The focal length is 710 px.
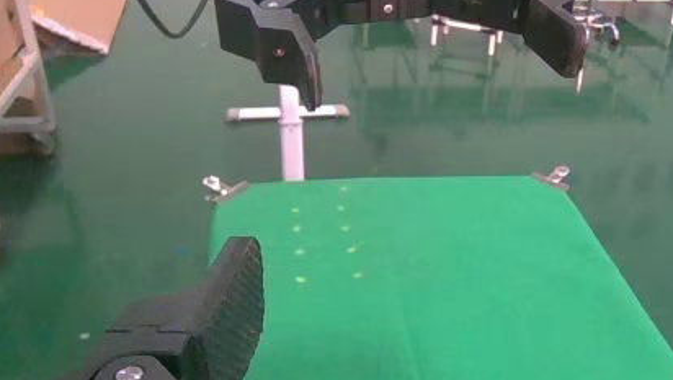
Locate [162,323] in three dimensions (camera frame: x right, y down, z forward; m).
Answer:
(-0.027, 0.022, 0.119)

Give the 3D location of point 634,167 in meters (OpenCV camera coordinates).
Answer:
(1.276, -0.100, 2.908)

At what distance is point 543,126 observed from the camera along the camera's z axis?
129.27 inches

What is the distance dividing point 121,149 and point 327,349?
2148 millimetres

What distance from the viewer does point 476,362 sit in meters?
0.850

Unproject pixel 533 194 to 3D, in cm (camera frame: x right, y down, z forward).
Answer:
(33.2, 0.8, 116.6)

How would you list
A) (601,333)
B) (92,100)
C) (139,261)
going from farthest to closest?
1. (92,100)
2. (139,261)
3. (601,333)

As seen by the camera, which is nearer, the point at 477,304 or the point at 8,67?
the point at 477,304

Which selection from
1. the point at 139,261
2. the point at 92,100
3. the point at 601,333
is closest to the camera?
the point at 601,333

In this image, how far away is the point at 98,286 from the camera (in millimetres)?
2126

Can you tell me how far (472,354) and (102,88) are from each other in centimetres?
287.2

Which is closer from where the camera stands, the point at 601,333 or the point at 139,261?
the point at 601,333

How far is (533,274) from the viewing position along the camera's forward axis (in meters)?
0.985

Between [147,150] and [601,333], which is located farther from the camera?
[147,150]

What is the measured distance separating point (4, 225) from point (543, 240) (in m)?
1.942

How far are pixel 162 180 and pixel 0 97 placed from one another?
55.6 centimetres

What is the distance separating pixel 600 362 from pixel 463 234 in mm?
329

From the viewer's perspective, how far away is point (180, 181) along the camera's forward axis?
260.4cm

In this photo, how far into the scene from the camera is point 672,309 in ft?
7.031

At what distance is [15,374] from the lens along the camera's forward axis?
6.045 feet

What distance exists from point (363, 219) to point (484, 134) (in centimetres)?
221.3

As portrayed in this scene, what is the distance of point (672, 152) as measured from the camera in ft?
9.825

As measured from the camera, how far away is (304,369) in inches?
34.36
